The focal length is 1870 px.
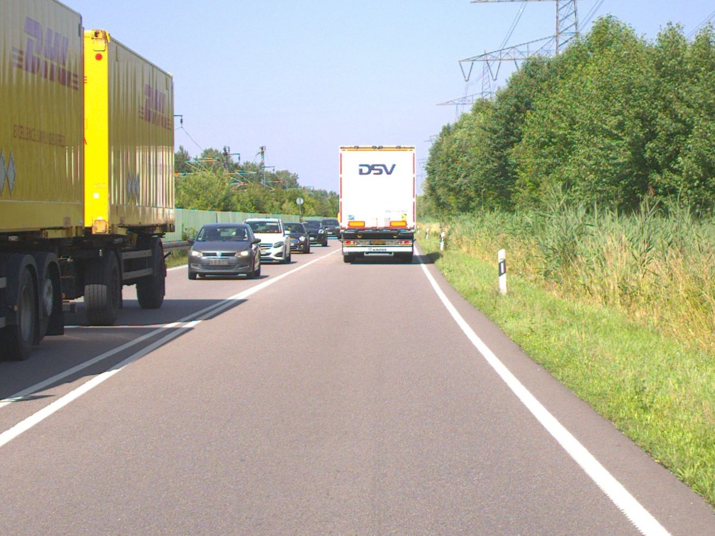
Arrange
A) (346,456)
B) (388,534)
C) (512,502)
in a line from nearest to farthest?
(388,534), (512,502), (346,456)

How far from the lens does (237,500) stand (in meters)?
10.2

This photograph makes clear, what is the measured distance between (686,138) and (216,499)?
125ft

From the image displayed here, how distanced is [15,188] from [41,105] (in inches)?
63.2

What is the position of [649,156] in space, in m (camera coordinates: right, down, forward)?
(7.39, -2.82, 47.35)

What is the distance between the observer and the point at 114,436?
13.2 meters

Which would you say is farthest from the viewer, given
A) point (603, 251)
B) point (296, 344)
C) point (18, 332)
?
point (603, 251)

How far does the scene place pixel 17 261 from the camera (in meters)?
20.5

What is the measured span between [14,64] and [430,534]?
34.2ft

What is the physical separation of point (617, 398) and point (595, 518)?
248 inches

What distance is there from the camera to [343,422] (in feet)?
45.9

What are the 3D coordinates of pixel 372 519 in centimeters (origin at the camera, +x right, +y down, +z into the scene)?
(8, 126, 951)

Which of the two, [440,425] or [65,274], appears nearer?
[440,425]

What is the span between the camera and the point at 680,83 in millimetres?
47426

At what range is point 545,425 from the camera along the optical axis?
1377 centimetres

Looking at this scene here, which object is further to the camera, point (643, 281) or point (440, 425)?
point (643, 281)

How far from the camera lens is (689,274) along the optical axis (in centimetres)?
2566

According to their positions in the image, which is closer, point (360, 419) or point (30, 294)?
point (360, 419)

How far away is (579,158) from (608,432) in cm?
4713

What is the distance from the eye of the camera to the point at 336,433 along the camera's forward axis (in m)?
13.4

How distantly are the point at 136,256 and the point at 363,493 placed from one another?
1700 centimetres

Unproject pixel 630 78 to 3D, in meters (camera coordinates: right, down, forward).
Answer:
(7.13, -4.92, 48.82)

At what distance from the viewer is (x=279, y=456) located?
12.0m
